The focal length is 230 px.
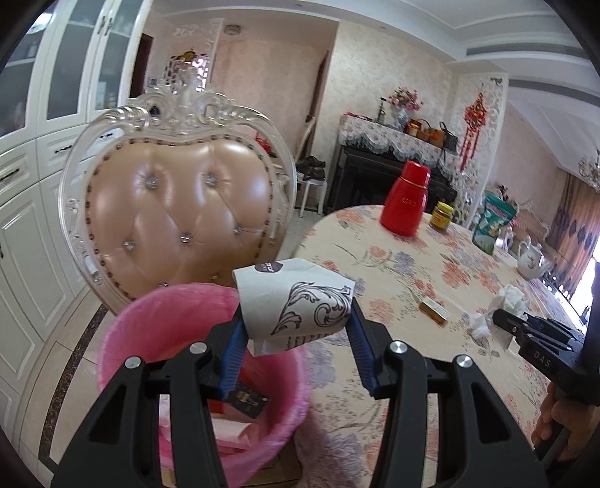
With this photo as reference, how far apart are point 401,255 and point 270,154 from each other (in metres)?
0.43

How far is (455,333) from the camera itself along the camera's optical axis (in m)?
0.36

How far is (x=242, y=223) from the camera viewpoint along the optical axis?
0.51m

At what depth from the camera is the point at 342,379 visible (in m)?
0.26

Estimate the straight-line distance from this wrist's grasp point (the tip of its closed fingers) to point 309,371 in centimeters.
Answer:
18.3

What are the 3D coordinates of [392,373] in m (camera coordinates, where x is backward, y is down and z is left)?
(-0.067, 0.044, -0.032)

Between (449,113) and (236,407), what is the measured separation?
11.803 feet

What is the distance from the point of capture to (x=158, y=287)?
43.4 cm

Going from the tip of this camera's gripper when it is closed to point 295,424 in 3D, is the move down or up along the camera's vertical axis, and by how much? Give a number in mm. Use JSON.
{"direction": "down", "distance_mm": 132}

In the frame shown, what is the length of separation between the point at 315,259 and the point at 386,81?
110.87 inches

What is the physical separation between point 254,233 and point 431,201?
2764 millimetres

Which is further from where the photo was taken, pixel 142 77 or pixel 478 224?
pixel 142 77

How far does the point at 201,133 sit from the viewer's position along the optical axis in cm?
41.9

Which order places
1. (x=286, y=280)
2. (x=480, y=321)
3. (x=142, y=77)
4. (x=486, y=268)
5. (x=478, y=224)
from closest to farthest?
(x=286, y=280)
(x=480, y=321)
(x=486, y=268)
(x=478, y=224)
(x=142, y=77)

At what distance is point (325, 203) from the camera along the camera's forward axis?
2.73 m

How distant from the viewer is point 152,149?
13.83 inches

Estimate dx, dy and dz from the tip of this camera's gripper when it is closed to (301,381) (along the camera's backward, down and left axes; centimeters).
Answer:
(-8.0, 10.5, -0.3)

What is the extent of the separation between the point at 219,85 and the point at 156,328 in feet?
13.86

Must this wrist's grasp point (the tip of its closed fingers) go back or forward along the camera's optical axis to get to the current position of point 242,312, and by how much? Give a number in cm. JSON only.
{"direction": "back", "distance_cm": 3.0}

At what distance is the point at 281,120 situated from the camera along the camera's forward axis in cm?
351.3

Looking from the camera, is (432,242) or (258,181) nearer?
(258,181)

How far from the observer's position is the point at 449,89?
2.10 meters

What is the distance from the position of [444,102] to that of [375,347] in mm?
3500

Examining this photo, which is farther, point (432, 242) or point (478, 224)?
point (478, 224)

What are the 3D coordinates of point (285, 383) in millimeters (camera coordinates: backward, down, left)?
(-240, 162, 16)

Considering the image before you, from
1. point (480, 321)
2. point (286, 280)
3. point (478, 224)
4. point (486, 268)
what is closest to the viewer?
point (286, 280)

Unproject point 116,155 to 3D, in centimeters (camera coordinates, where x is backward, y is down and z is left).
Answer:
(-30.9, -17.1, 34.3)
